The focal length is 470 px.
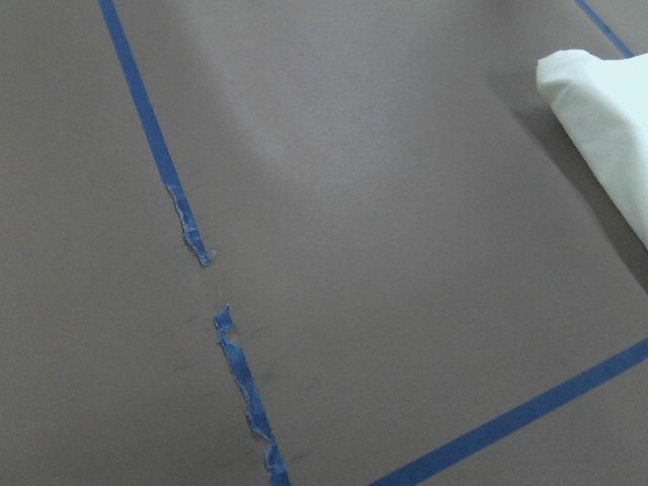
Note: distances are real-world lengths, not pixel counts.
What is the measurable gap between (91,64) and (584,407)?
14.87 inches

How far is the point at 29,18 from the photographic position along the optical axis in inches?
13.12

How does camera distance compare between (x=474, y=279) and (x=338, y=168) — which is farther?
(x=338, y=168)

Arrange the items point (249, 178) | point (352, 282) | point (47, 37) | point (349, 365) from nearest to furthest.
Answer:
point (349, 365), point (352, 282), point (249, 178), point (47, 37)

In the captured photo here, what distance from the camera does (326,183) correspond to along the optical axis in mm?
305

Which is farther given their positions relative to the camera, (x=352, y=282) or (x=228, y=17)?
(x=228, y=17)

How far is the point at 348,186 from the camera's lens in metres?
0.306

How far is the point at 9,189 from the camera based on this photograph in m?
0.274

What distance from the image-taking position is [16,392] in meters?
0.229

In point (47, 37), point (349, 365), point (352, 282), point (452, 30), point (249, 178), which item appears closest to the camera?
point (349, 365)

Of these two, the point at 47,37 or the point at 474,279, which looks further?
the point at 47,37

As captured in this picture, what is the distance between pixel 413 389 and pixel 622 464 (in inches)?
4.65

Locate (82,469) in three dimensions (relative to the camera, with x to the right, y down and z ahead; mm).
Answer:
(-113, 104, 218)

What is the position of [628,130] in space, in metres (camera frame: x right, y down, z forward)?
(0.203, -0.077, 0.313)

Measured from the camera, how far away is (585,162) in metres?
0.344

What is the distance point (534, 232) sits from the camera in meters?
0.310

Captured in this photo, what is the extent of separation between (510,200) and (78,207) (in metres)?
0.273

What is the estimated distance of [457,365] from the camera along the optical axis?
263mm

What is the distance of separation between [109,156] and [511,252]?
26.0 centimetres

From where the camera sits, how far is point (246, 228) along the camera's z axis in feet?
0.931

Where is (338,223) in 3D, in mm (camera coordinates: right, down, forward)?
(9, -14, 293)

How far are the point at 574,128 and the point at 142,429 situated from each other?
1.106 ft

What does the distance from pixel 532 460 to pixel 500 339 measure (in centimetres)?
6.4
